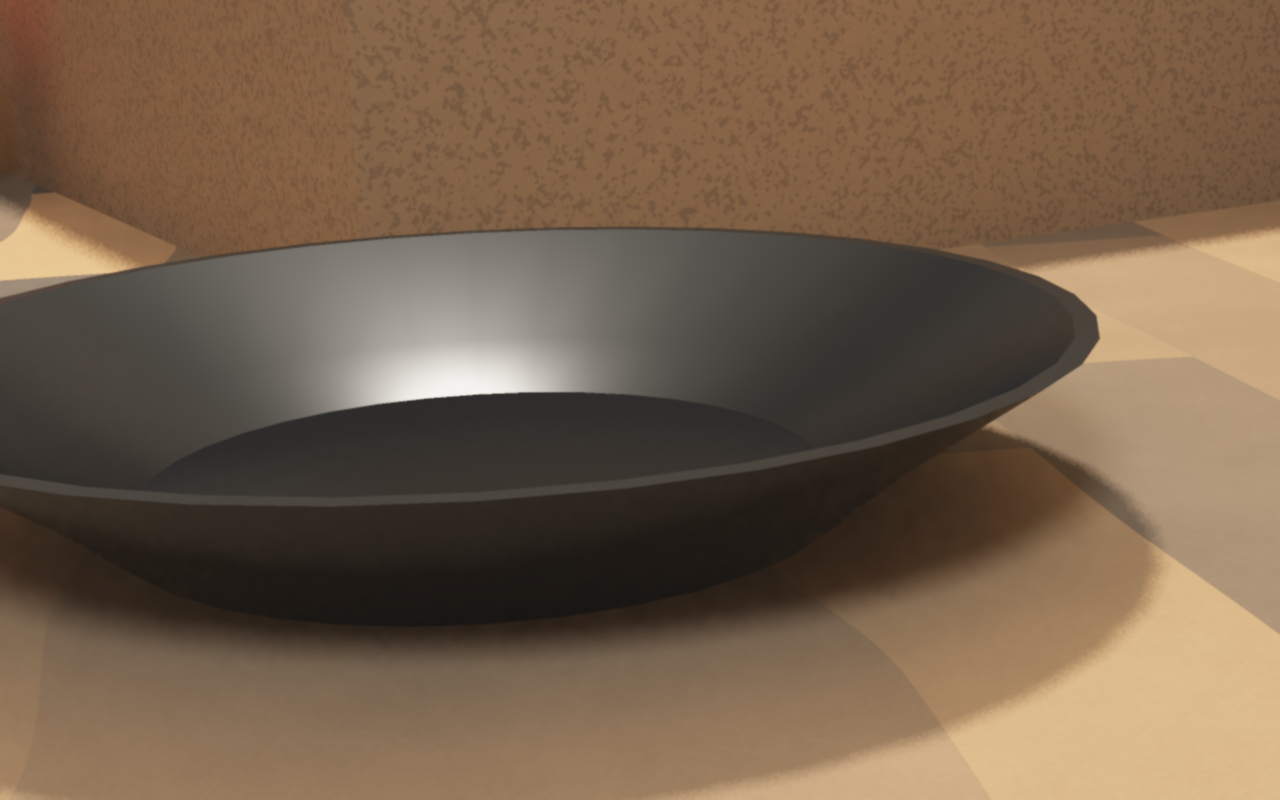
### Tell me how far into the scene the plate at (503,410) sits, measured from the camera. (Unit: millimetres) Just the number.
314

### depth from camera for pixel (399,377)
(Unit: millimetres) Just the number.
326

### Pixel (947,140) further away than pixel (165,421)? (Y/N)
Y

